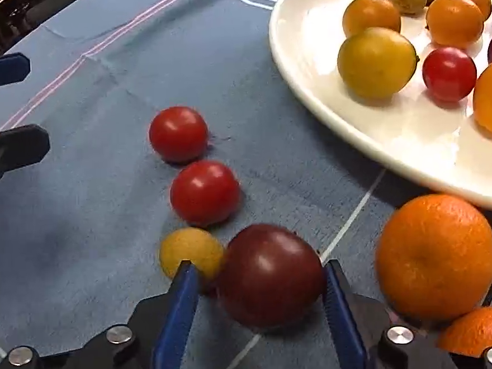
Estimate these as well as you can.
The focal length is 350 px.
- the dark red plum width estimate: 1.4 inches
- line length the small yellow fruit near (x=189, y=250) to the dark red plum near (x=270, y=275): 1.4 inches
